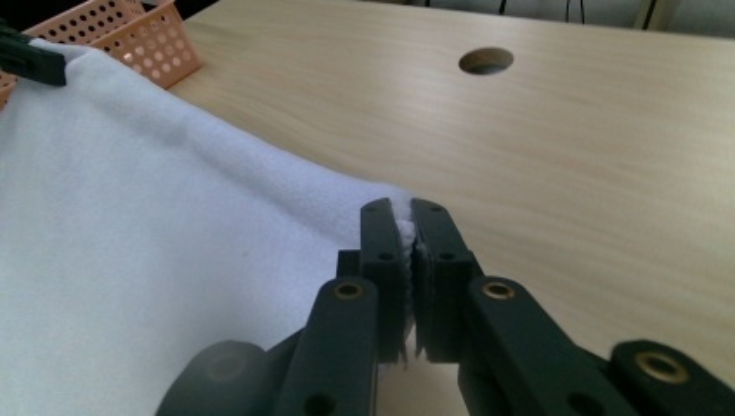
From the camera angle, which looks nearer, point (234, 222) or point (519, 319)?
point (519, 319)

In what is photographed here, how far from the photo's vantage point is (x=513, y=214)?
0.23 m

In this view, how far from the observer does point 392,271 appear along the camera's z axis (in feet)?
0.25

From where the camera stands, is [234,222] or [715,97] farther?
[715,97]

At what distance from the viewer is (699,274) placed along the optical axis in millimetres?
183

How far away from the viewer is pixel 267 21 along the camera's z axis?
54.6 centimetres

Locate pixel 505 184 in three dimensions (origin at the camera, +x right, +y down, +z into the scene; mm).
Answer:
(91, -15, 249)

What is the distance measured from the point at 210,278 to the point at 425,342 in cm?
13.6

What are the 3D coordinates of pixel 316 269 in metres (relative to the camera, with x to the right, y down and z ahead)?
(-0.022, 0.027, 0.162)

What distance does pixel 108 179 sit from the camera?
228mm

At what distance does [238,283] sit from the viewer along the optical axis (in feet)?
0.58

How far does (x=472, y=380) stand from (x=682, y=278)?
0.580ft

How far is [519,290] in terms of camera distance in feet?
0.23

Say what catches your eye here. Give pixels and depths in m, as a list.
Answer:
- towel (139,241): 0.206 m

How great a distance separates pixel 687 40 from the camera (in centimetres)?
30.0

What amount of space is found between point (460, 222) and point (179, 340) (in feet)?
0.55

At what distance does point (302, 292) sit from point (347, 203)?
0.145 feet

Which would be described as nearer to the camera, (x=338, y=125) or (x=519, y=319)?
(x=519, y=319)
